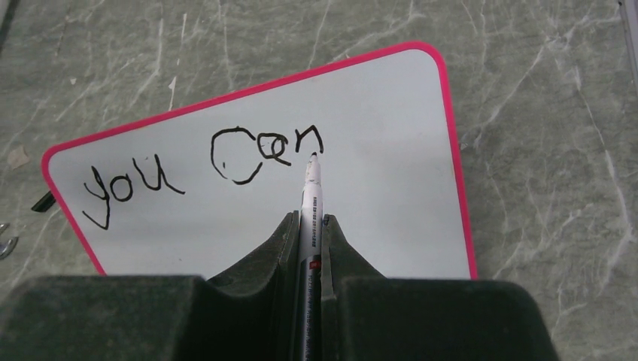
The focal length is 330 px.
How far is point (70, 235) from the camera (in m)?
0.451
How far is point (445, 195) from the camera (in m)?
0.274
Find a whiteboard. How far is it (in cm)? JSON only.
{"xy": [176, 186], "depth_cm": 28.2}
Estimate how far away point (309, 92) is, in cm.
25.1
